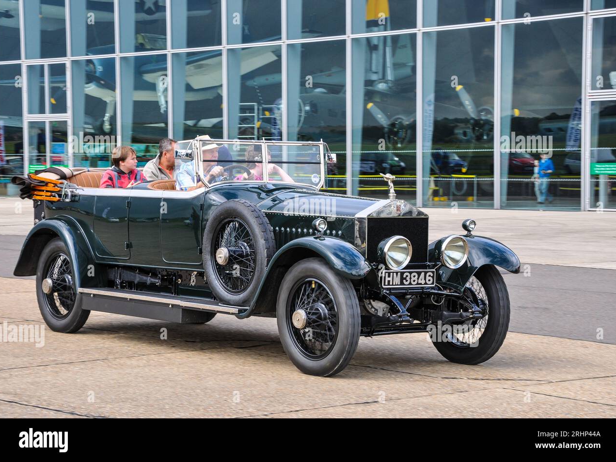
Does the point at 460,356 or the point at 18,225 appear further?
the point at 18,225

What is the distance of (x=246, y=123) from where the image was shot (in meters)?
25.6

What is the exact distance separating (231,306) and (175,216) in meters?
1.03

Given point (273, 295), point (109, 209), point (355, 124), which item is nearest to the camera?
point (273, 295)

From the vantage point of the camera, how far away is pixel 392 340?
7.06 meters

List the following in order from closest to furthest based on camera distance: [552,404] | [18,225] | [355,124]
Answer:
[552,404] < [18,225] < [355,124]

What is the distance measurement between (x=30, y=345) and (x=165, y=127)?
21014 mm

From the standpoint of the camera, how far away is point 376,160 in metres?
23.4

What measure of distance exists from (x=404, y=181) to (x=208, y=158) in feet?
54.4

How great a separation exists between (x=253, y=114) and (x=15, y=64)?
10.4 meters

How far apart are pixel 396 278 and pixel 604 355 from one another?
72.3 inches

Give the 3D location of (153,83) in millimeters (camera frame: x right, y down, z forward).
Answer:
(-5012, -4807, 27151)

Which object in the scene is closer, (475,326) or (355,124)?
(475,326)

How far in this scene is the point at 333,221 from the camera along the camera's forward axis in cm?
581

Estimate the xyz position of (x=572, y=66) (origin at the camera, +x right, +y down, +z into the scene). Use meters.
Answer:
(6.51, -4.06, 20.56)

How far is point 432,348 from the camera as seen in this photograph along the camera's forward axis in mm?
6693

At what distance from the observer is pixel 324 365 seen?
211 inches

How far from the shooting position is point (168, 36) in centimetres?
2665

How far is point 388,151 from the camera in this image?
23.2 meters

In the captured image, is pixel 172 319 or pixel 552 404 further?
pixel 172 319

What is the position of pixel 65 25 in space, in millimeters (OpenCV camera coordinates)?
(-8359, -7075, 28751)

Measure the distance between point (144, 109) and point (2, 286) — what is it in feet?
59.0

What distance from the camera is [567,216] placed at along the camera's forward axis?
63.5 feet
